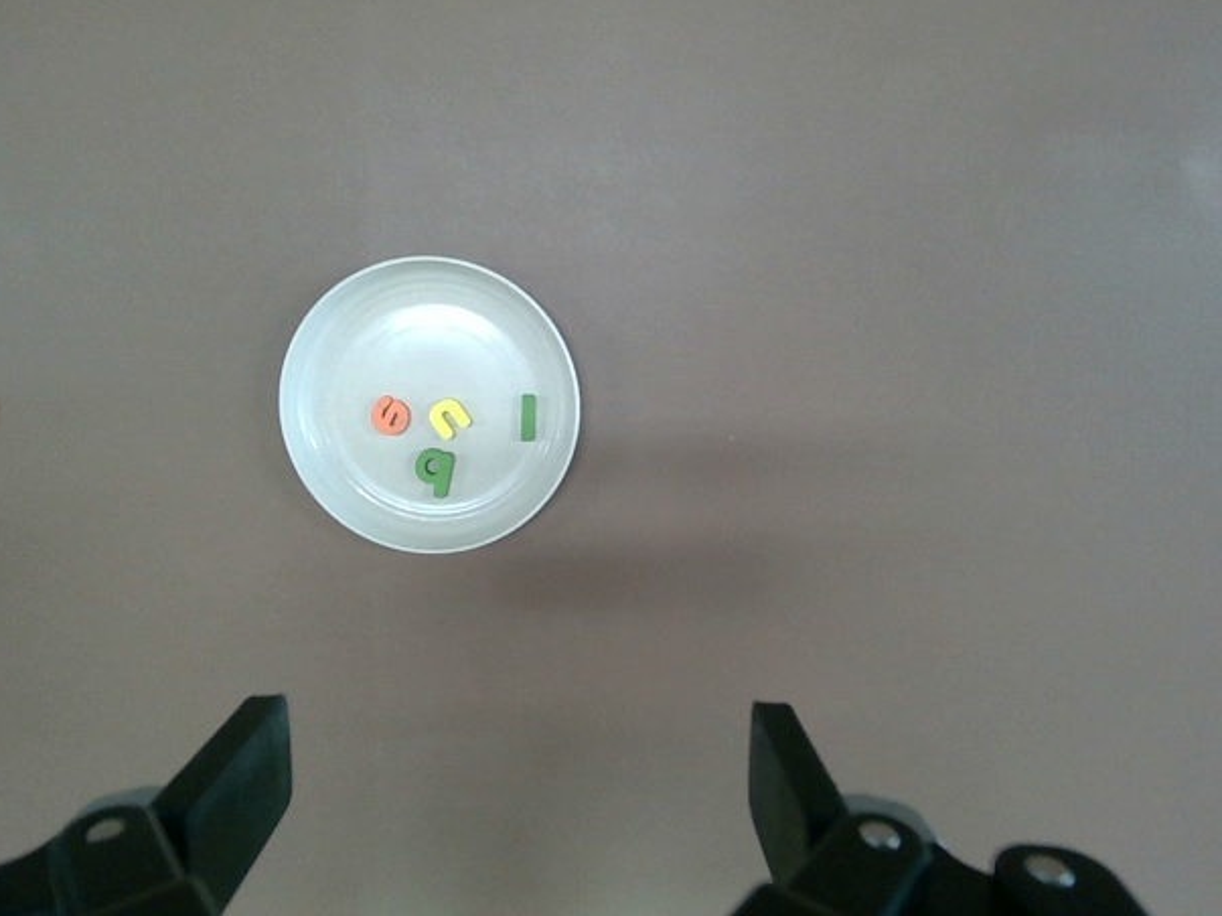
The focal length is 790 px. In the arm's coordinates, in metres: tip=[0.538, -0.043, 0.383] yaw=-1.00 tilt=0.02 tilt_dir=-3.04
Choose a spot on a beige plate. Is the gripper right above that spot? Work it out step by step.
Beige plate: at (349, 351)
Spot straight below the gripper: (562, 448)
Gap right in the picture: about -0.145 m
Gap up in the picture: about 0.065 m
Picture right, in the arm's axes = (cos(yaw), sin(yaw)) = (cos(-1.00), sin(-1.00)) = (0.540, -0.841)
Picture up, in the arm's axes = (-sin(yaw), cos(yaw)) = (0.841, 0.540)
Move = gap right * picture right + gap up * picture up = -0.145 * (0.540, -0.841) + 0.065 * (0.841, 0.540) = (-0.024, 0.157) m
Target = tip + move = (0.538, -0.043) + (-0.024, 0.157) = (0.514, 0.114) m
Length of the move = sqrt((-0.024)^2 + 0.157^2) = 0.159 m
Lined up (within 0.02 m)? 0.159 >= 0.02, so no
